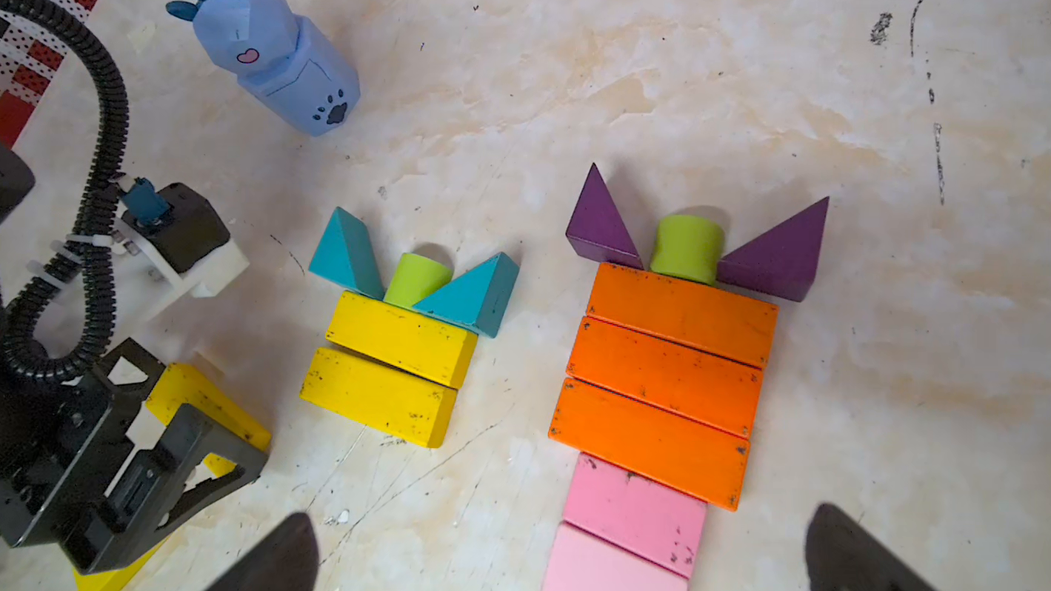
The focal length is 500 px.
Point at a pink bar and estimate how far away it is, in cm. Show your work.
Location: (634, 512)
Endpoints: (570, 486), (699, 541)
Size in pixels = √((699 - 570)² + (541 - 486)²) = 140 px
Physical size ≈ 5.9 cm
Depth = focal length × physical size / size in pixels = 500 × 5.9 / 140 = 21.1 cm
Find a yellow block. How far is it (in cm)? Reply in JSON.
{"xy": [367, 392], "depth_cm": 27.7}
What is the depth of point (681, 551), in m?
0.212
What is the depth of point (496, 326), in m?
0.280
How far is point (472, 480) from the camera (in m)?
0.261
